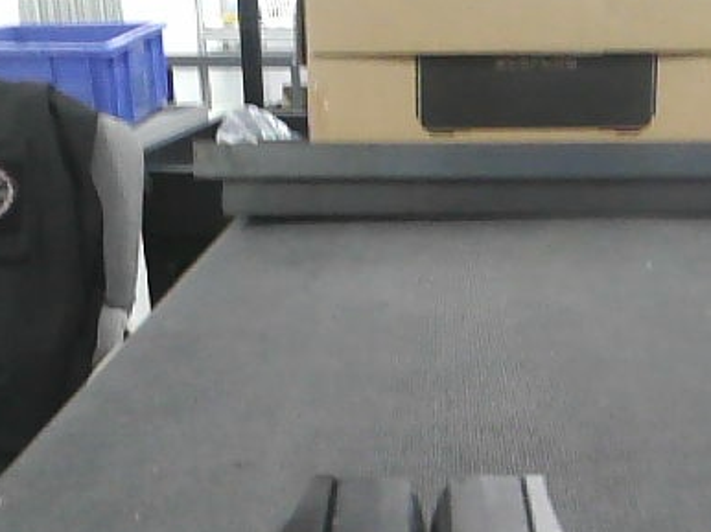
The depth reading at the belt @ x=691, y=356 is 582 millimetres.
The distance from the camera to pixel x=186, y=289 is 779 millimetres.
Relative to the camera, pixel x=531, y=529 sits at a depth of 97 millimetres.
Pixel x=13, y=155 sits 1052 millimetres from the camera.
